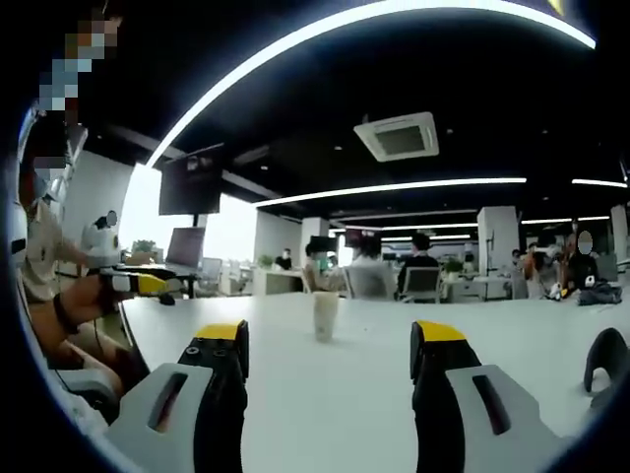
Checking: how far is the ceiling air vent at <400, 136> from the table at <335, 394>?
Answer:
267.5 centimetres
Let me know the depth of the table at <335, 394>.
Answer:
26.2 centimetres
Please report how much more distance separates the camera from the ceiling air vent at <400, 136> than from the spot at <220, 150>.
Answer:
137.6 centimetres
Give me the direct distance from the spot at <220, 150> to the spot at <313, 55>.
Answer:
177.5 centimetres
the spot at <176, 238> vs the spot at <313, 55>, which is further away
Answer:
the spot at <313, 55>
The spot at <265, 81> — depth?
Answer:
212.8 centimetres
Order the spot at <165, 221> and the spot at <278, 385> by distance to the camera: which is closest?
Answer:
the spot at <278, 385>
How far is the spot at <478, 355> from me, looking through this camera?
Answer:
32.2 centimetres
